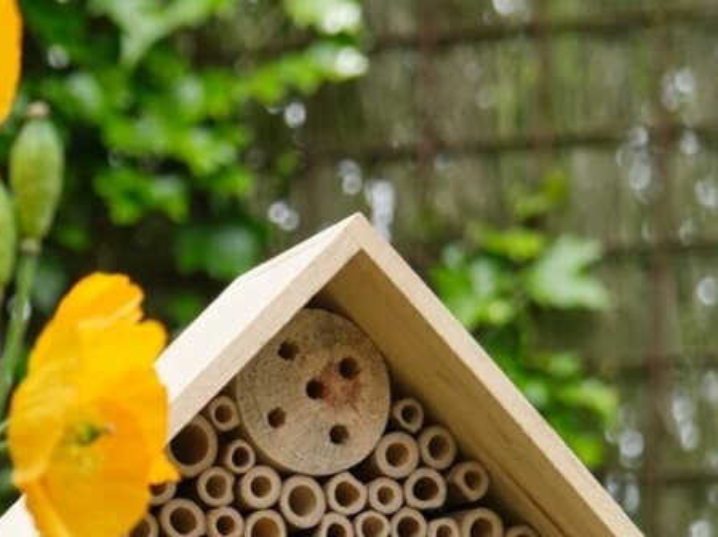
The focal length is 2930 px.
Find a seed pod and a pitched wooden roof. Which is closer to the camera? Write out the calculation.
Seed pod: at (37, 173), depth: about 60.0 cm
Pitched wooden roof: at (411, 369), depth: about 89.3 cm
Comparison: 60.0 < 89.3
Answer: seed pod
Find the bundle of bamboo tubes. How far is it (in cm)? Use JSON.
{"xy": [325, 486], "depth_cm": 89.0}
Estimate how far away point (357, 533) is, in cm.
88.9
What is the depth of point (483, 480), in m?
0.898
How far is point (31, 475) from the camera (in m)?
0.616
